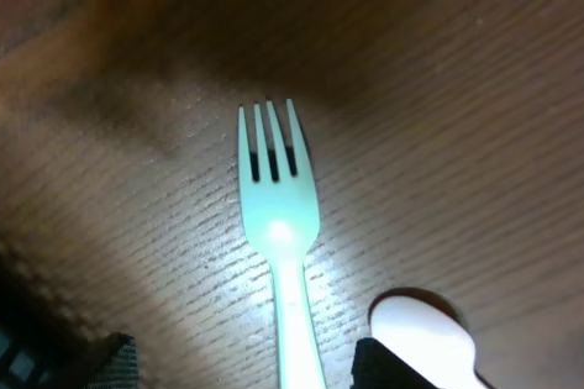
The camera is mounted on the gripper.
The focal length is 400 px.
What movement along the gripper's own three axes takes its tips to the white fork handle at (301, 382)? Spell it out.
right three centimetres, down seven centimetres, forward six centimetres

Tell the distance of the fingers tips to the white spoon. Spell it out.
ten centimetres

